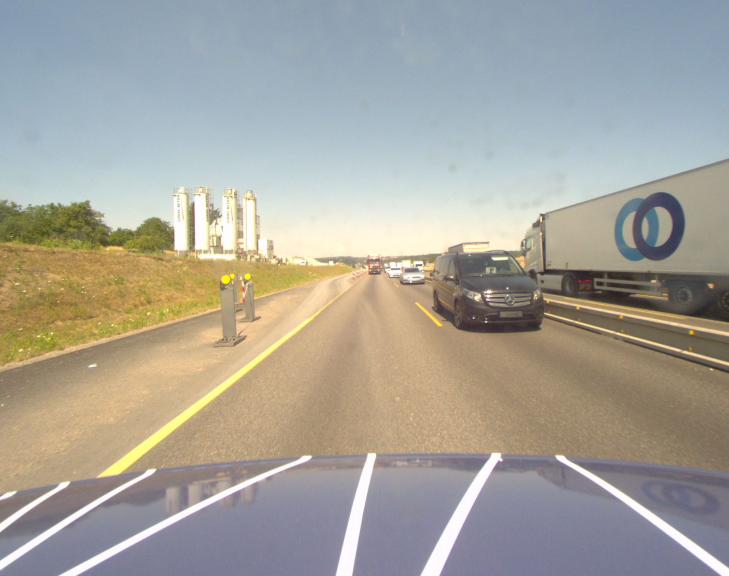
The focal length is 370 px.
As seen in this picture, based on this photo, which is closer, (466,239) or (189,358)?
(189,358)

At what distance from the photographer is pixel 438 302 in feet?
37.0

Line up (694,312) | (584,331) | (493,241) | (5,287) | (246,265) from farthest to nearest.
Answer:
(246,265) > (493,241) > (5,287) > (694,312) > (584,331)

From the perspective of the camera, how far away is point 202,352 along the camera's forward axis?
26.1ft

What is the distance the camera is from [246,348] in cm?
803

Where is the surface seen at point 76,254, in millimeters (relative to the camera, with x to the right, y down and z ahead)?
(-13410, -1559, 17369)

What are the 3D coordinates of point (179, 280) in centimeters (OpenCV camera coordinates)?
(-1115, -47, 2232)

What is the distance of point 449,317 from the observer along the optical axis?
985 cm

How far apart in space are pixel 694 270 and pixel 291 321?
443 inches

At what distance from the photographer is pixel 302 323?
1143 cm

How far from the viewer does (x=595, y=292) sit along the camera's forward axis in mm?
14030

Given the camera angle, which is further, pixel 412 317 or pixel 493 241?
pixel 493 241

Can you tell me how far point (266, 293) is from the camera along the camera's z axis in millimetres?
25971

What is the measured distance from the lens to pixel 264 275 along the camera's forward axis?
127 feet

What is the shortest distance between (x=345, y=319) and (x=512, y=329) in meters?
5.05

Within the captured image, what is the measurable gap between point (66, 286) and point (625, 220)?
803 inches

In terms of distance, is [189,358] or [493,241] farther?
[493,241]

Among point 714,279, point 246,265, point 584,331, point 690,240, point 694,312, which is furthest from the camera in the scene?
point 246,265

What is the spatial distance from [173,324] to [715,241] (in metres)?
15.6

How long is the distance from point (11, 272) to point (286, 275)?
33733 millimetres

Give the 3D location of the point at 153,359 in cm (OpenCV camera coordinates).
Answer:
(-421, 140, 749)

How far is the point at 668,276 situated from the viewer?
10179 millimetres

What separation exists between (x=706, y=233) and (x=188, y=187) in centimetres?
8571
